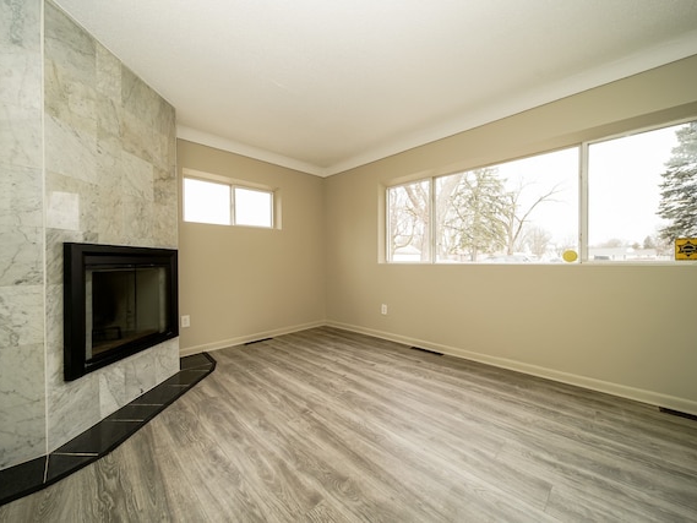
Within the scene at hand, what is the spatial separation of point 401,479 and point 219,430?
112cm

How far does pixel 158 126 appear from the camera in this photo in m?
2.39

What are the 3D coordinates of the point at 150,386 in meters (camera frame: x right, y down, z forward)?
(-1.61, 1.01, 2.19)

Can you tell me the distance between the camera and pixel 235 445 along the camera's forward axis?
5.08 ft

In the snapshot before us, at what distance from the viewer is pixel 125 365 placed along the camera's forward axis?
1978mm

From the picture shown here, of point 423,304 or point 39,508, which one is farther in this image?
point 423,304

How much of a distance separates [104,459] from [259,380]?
1085 millimetres

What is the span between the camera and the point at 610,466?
138 cm

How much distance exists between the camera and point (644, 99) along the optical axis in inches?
77.8

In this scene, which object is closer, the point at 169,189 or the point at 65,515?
the point at 65,515

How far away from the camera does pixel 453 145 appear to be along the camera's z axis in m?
2.96

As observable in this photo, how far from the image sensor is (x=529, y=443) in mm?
1552

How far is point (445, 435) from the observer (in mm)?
1638

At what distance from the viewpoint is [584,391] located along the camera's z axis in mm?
2169

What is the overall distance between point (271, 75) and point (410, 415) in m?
2.75

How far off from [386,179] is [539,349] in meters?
2.53

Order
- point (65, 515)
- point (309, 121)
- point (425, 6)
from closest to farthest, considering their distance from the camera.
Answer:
1. point (65, 515)
2. point (425, 6)
3. point (309, 121)

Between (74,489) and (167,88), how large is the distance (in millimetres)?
2778

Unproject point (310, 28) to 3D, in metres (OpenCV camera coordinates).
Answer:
(-0.24, -1.48, 1.73)

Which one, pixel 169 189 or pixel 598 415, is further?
pixel 169 189

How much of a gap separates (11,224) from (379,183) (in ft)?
10.8

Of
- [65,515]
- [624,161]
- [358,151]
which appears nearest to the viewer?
[65,515]

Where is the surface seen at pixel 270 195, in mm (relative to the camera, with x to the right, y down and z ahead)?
(-1143, -964, 3940)
